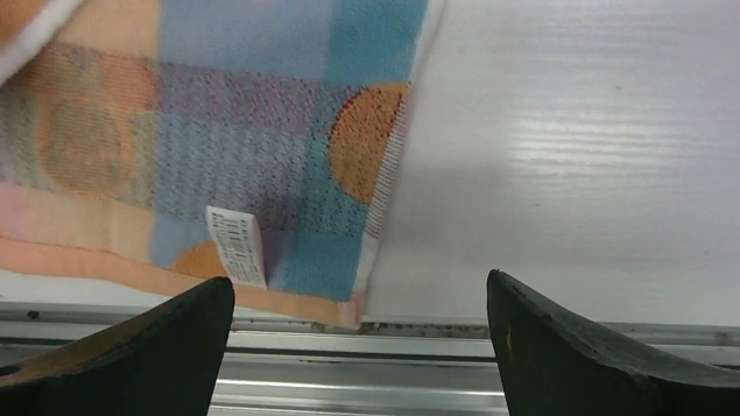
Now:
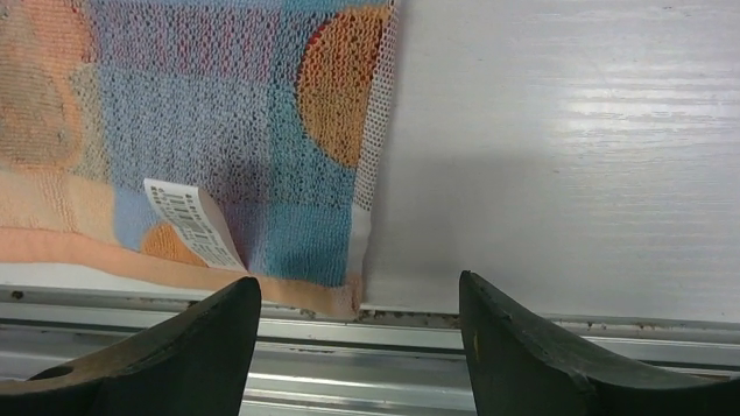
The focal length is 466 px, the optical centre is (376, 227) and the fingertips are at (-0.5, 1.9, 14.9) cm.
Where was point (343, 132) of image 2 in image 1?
[361, 175]
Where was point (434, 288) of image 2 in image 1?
[429, 302]
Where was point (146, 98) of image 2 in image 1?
[196, 141]
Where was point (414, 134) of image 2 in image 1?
[415, 171]
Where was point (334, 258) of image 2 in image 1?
[344, 277]
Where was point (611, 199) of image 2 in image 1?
[574, 219]
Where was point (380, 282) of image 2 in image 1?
[381, 298]
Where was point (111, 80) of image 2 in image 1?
[168, 125]
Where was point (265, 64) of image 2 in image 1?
[305, 121]
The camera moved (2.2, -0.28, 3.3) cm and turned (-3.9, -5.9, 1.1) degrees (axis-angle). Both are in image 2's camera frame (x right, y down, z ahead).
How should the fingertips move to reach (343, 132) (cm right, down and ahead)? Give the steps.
Match in image 1: (361, 175)
Lens distortion: small
Corrected for the turn = (361, 175) rotated by (3.9, 5.9, -1.1) degrees = (408, 142)
Disparity in x = 408 − 343 = 65 px
Pixels from centre = 408 − 376 = 32 px
Depth = (focal length × move right − pixels from centre × move ahead) ÷ disparity = (466 × 2.2 − 32 × 3.3) ÷ 65 = (1025.2 − 105.6) ÷ 65 = 919.6 ÷ 65 = 14.1 cm
Right of the camera = (x − centre x) × depth ÷ focal length = (343 − 376) × 14.1 ÷ 466 = -1.0 cm
Down from the camera = (y − centre y) × depth ÷ focal length = (132 − 227) × 14.1 ÷ 466 = -2.9 cm
Offset = (right, down, depth) − fingertips = (-1.0, -2.9, 14.1) − (-0.5, 1.9, 14.9) = (-0.5, -4.8, -0.8) cm
Between the fingers? no
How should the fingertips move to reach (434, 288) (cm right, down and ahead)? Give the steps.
Match in image 1: (429, 302)
Lens distortion: small
Corrected for the turn = (429, 302) rotated by (3.9, 5.9, -1.1) degrees = (479, 269)
Disparity in x = 479 − 434 = 45 px
Pixels from centre = 479 − 376 = 103 px
Depth = (focal length × move right − pixels from centre × move ahead) ÷ disparity = (466 × 2.2 − 103 × 3.3) ÷ 45 = (1025.2 − 339.9) ÷ 45 = 685.3 ÷ 45 = 15.2 cm
Right of the camera = (x − centre x) × depth ÷ focal length = (434 − 376) × 15.2 ÷ 466 = 1.9 cm
Down from the camera = (y − centre y) × depth ÷ focal length = (288 − 227) × 15.2 ÷ 466 = 2.0 cm
Offset = (right, down, depth) − fingertips = (1.9, 2.0, 15.2) − (-0.5, 1.9, 14.9) = (2.4, 0.1, 0.3) cm
Between the fingers? maybe
